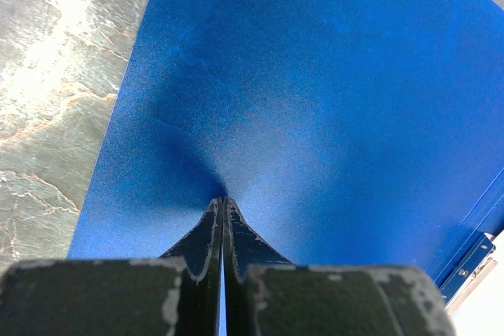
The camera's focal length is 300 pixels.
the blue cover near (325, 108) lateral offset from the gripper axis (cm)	right: 5
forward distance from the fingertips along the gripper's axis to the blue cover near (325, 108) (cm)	3
